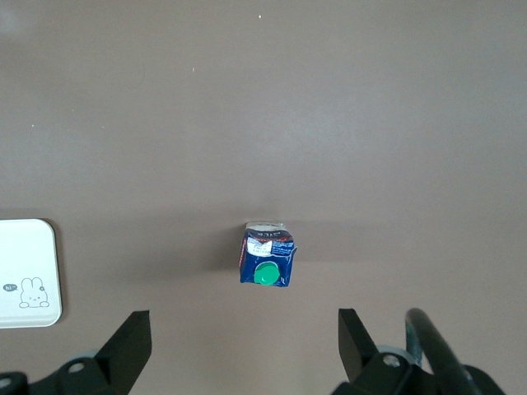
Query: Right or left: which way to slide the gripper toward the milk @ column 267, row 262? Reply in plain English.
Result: The lateral correction needed for the milk @ column 267, row 262 is to the right.
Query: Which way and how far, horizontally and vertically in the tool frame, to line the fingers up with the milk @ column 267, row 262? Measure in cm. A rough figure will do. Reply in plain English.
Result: The sideways and vertical offset from the gripper's axis to the milk @ column 267, row 262 is 2 cm to the right and 6 cm down.
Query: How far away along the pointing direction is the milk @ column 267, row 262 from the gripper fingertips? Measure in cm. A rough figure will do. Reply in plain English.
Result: In the pointing direction, the distance still to close between the jaws and the milk @ column 267, row 262 is 26 cm.
